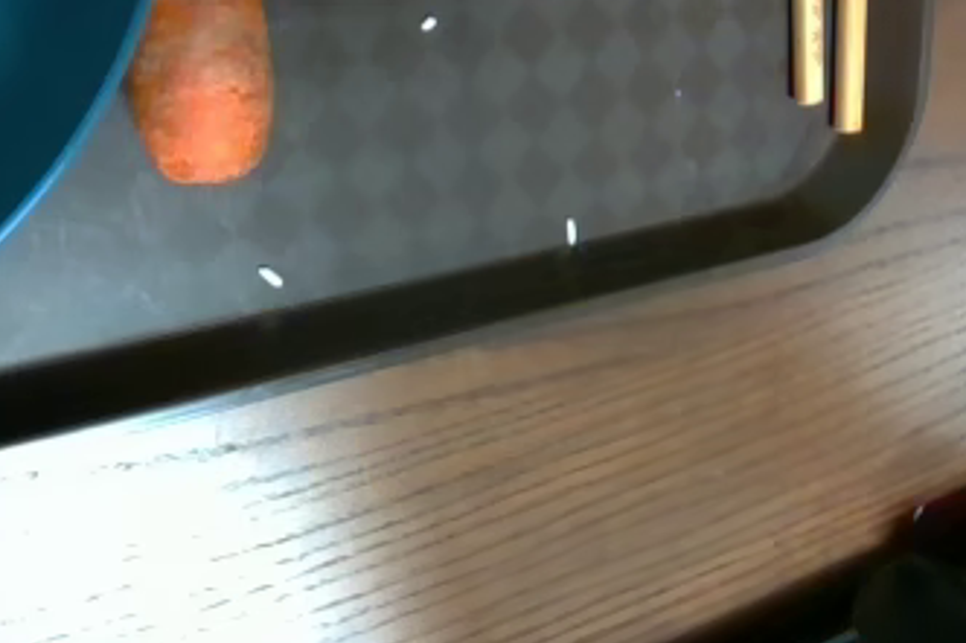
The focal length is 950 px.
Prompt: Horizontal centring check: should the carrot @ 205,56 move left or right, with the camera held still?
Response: right

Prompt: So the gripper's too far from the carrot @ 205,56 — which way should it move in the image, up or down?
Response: up

